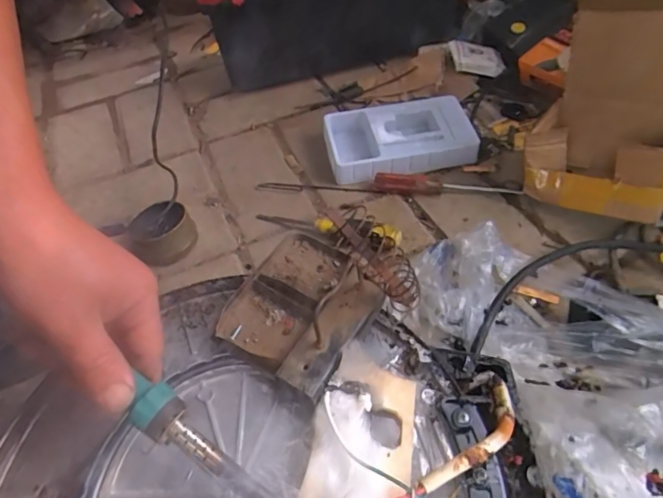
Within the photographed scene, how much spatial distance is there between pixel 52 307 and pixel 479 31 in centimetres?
70.2

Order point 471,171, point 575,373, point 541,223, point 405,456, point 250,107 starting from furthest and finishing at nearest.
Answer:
point 250,107
point 471,171
point 541,223
point 575,373
point 405,456

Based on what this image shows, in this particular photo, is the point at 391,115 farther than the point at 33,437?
Yes

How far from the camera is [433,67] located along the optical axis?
0.644m

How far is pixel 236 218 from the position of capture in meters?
0.535

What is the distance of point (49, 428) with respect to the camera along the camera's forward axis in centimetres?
31.5

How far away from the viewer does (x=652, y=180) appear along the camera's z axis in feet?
1.366

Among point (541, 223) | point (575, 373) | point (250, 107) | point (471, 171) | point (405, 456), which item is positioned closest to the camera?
point (405, 456)

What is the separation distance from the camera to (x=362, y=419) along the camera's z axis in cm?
30.0

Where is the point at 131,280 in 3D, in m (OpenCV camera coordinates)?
(-0.115, 0.018, 0.265)

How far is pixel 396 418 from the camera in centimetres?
31.1

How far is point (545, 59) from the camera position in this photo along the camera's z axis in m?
0.596

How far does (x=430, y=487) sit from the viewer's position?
0.258 metres

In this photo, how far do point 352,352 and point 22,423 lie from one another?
23.3 cm

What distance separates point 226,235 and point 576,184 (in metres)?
0.377

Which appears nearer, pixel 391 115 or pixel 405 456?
pixel 405 456

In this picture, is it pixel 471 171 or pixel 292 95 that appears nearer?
pixel 471 171

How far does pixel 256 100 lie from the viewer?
683mm

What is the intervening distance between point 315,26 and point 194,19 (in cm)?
22.5

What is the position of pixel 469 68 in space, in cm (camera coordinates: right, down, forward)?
(19.5, -25.4, 64.8)

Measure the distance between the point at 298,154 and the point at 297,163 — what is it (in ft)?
0.057

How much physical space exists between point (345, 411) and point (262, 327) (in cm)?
9.2

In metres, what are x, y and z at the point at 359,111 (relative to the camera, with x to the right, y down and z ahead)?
(0.037, -0.179, 0.598)
